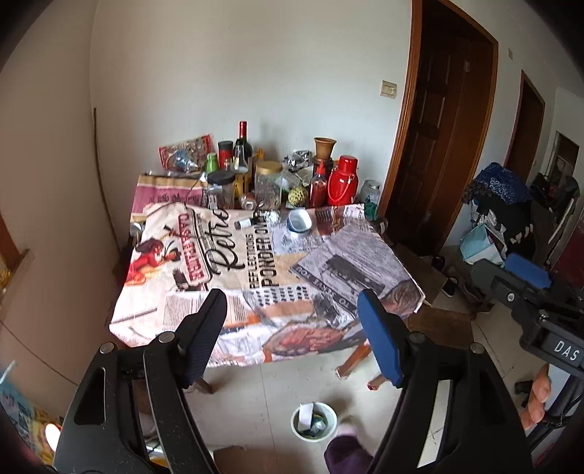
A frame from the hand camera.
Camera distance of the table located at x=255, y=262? 57.5 centimetres
